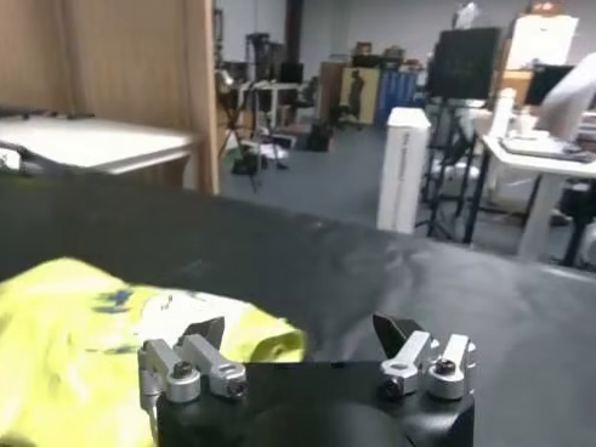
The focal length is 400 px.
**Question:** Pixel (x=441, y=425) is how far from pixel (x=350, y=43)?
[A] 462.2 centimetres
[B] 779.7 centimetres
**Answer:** [B]

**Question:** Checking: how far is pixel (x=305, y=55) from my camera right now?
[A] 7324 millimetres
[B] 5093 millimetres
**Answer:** [A]

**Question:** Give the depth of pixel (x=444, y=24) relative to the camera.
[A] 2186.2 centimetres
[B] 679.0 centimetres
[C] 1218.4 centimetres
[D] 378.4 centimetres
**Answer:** [B]

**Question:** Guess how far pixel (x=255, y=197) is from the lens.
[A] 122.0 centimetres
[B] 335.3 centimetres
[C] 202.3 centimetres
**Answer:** [B]

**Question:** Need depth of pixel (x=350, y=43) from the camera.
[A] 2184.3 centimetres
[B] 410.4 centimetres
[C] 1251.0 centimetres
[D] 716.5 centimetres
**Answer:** [D]

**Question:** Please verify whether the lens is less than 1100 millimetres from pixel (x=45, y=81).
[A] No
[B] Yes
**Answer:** [A]

